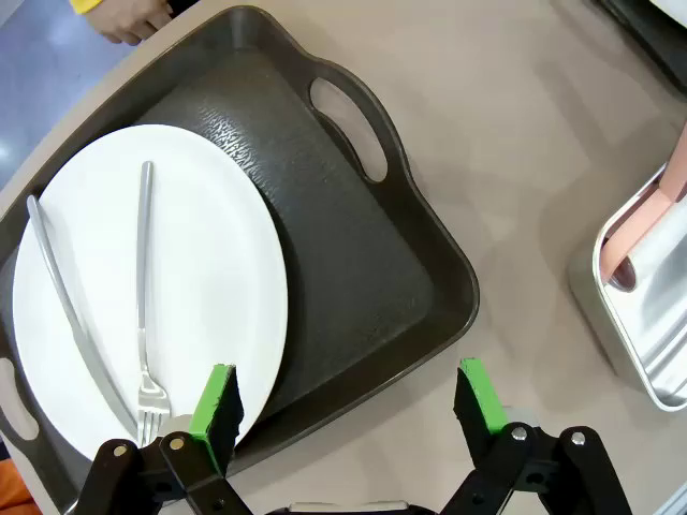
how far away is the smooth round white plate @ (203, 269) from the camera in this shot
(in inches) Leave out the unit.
9.3
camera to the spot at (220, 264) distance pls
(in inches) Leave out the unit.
9.2
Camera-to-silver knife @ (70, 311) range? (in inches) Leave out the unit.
9.6
